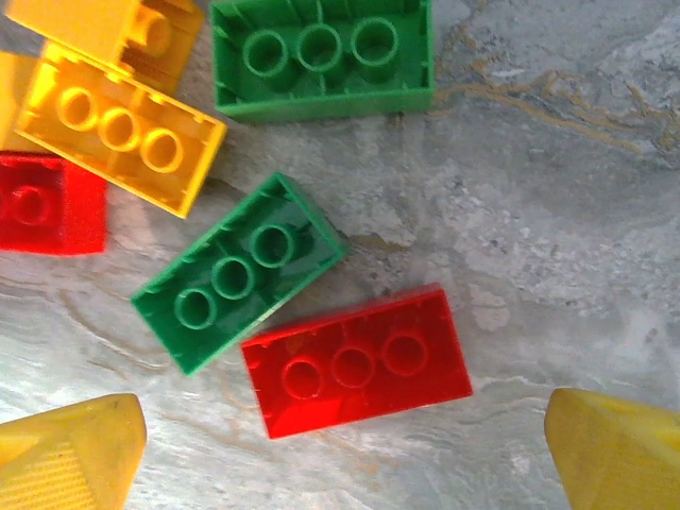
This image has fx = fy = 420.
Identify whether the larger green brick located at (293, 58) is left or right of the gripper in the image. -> left
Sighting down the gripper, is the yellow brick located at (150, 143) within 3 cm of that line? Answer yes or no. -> no
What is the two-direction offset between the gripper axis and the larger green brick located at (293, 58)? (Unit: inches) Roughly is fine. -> 1 to the left / 3 up
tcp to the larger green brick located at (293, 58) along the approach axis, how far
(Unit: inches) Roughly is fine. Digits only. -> 3
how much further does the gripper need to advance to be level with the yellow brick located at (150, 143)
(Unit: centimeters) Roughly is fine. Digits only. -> 6
